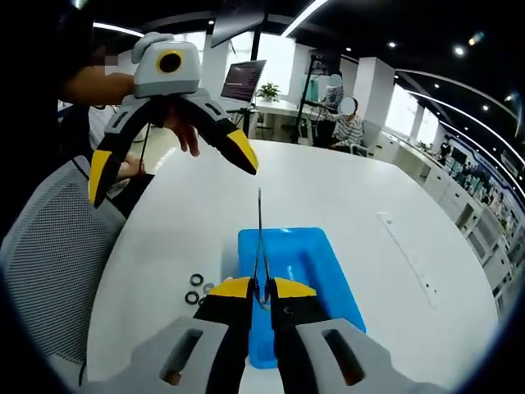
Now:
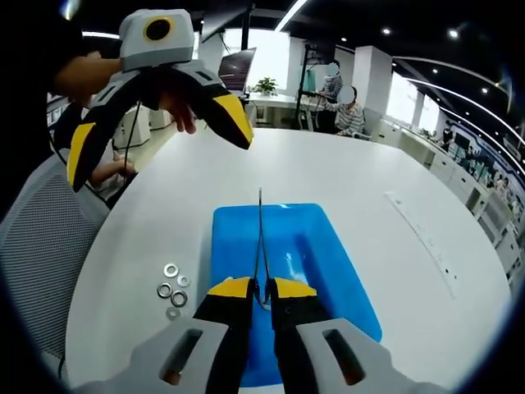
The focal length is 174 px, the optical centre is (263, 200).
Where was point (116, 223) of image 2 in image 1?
[132, 232]
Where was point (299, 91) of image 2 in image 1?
[301, 100]
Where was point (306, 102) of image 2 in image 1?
[307, 111]
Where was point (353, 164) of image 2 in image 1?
[351, 183]
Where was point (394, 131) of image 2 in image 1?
[391, 144]
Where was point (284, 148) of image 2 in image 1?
[287, 165]
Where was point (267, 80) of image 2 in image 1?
[269, 85]
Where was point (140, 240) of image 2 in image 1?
[159, 250]
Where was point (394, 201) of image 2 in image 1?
[385, 221]
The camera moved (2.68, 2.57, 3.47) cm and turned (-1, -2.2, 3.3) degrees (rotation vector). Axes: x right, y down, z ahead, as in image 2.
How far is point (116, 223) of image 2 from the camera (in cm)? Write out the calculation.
Same point in image 1: (132, 232)
Lens distortion: too large to triangulate
Depth by eye ~ 20.7 cm
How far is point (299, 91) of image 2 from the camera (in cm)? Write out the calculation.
Same point in image 1: (301, 100)
Lens distortion: too large to triangulate
Depth by eye ~ 152.7 cm
